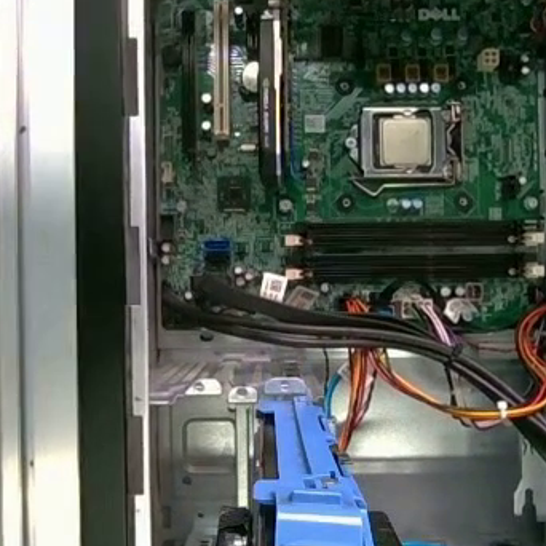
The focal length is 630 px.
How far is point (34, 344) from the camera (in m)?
0.422
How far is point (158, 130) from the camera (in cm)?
40.2
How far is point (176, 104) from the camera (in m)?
0.401
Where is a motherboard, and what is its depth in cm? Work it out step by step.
Position in the image: (352, 102)
Endpoints: (158, 126), (538, 126)
Apparent size = 538 - 158 = 380 px
Actual size ~ 24.3 cm
Distance from the camera = focal length * actual size / apparent size = 630 * 24.3 / 380 = 40.3 cm
